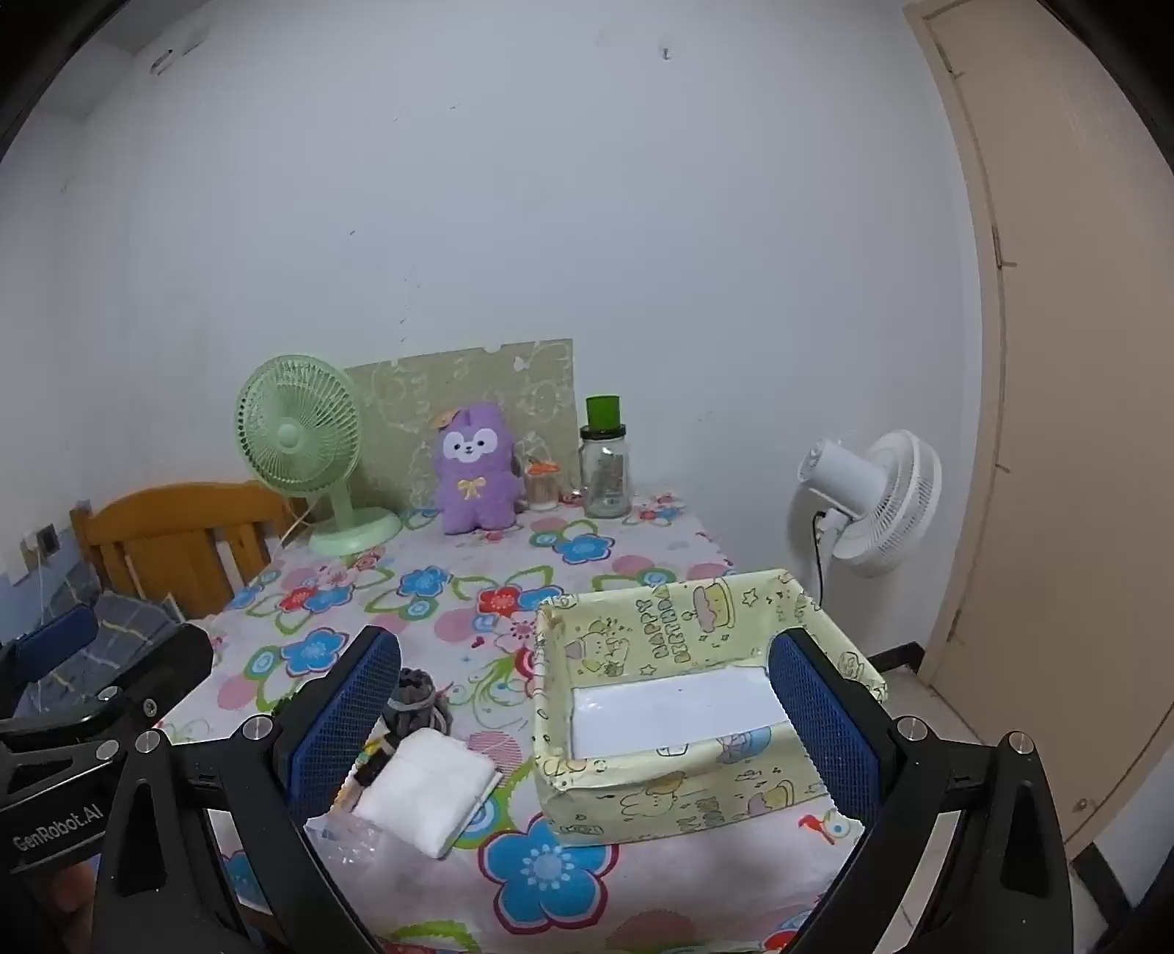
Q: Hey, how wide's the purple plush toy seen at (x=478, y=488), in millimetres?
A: The purple plush toy seen at (x=478, y=488): about 127 millimetres.
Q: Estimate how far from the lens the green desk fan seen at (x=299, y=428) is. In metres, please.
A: The camera is 0.536 metres from the green desk fan seen at (x=299, y=428).
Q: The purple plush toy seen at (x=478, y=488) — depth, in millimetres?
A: 690 millimetres from the camera.
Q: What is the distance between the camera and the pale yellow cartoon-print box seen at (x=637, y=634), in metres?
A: 0.332 metres.
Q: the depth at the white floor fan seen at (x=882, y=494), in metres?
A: It's 0.677 metres away.
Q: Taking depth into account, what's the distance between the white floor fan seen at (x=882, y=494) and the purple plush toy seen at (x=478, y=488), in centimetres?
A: Around 69.3 centimetres.
